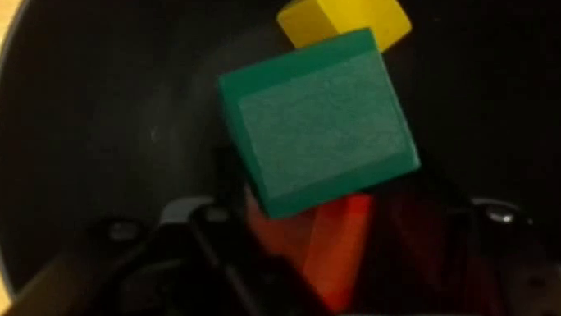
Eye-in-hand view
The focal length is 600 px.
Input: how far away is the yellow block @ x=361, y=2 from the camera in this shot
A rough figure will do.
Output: 18 centimeters
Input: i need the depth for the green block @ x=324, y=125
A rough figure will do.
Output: 15 centimeters
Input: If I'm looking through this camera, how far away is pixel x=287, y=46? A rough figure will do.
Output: 20 centimeters
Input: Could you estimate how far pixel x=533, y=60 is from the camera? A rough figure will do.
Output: 18 centimeters
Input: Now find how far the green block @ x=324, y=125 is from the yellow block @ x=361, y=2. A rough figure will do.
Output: 5 centimeters
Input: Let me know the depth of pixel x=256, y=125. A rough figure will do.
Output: 14 centimeters
